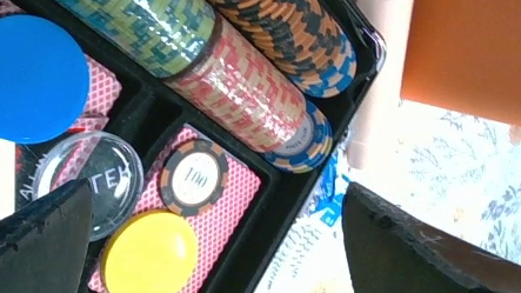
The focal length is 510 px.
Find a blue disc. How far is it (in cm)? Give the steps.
Location: (21, 68)
Opposite edges: (23, 15), (23, 142)
Apparent span = 142 − 15 = 127 px
Actual span ≈ 4.9 cm
Depth = focal length × actual span / apparent span = 510 × 4.9 / 127 = 19.7 cm
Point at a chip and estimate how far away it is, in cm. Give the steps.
Location: (194, 171)
Opposite edges: (172, 211), (216, 144)
Apparent span = √((216 − 172)² + (211 − 144)²) = 80 px
Actual span ≈ 4.0 cm
Depth = focal length × actual span / apparent span = 510 × 4.0 / 80 = 25.5 cm
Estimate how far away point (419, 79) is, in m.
0.330
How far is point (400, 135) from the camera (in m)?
0.390
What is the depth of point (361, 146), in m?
0.334
